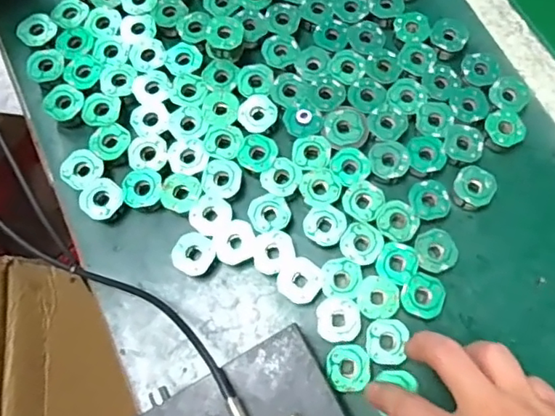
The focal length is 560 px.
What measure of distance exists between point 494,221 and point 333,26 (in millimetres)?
213

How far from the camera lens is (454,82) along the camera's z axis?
45.5 cm

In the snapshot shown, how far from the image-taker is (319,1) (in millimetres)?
483

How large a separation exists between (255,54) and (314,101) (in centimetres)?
8.1

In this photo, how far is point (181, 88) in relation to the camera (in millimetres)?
465

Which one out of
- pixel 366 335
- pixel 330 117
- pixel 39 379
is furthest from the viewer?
pixel 39 379

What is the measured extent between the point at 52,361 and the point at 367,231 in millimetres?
305

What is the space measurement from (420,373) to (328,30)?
0.29 meters

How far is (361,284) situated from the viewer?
41.3 centimetres

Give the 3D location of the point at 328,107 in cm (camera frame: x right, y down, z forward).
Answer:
(4.2, -8.3, 45.2)

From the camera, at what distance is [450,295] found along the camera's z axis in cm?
42.4

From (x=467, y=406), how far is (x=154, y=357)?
0.735ft

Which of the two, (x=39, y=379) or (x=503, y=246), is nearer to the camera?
(x=503, y=246)

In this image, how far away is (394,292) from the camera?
1.347 ft

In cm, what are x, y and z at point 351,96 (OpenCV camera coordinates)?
(6.1, -9.3, 45.5)

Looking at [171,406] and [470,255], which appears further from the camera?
[470,255]

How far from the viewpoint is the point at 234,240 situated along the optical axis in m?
0.43

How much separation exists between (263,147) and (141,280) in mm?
140

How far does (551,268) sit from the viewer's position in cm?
42.8

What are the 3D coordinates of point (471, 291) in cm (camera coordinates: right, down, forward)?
(14.8, 6.3, 42.6)

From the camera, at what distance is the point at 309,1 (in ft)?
1.58

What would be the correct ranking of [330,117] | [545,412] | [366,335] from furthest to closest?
1. [330,117]
2. [366,335]
3. [545,412]

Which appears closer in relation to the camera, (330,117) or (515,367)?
(515,367)
